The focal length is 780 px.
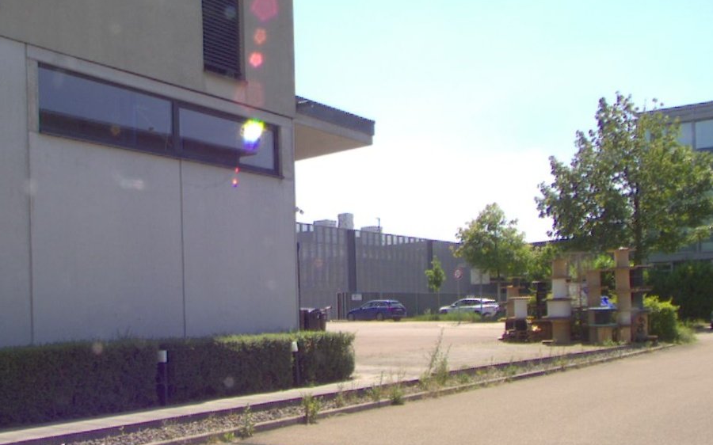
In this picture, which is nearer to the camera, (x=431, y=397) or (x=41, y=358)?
(x=41, y=358)

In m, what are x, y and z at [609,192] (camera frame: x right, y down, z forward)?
(11.59, -1.22, 40.14)

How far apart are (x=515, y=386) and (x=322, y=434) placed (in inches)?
260

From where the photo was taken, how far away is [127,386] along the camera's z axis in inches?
383

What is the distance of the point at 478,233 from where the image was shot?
48.3 metres

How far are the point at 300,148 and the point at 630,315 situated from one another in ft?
43.4

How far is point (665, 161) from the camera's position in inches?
1420

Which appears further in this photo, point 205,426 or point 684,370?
point 684,370

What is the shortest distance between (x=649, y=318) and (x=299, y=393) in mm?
17639

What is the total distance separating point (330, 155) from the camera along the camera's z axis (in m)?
18.4

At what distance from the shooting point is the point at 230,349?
37.0 feet

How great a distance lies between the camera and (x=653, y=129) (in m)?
40.3

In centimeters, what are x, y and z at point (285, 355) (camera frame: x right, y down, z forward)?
(-114, 204, 1237)

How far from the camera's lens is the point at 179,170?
1248 cm

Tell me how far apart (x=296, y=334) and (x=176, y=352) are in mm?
3470

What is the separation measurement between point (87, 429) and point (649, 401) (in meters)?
8.41

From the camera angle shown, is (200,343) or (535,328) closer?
(200,343)

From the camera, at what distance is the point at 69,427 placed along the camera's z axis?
8006mm

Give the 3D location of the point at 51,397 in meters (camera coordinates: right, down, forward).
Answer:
(-3.58, 1.97, 8.59)

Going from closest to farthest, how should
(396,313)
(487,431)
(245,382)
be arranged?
(487,431), (245,382), (396,313)

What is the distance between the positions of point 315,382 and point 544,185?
30032mm

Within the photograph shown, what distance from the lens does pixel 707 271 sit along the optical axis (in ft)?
138

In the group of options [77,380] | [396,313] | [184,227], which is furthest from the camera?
[396,313]
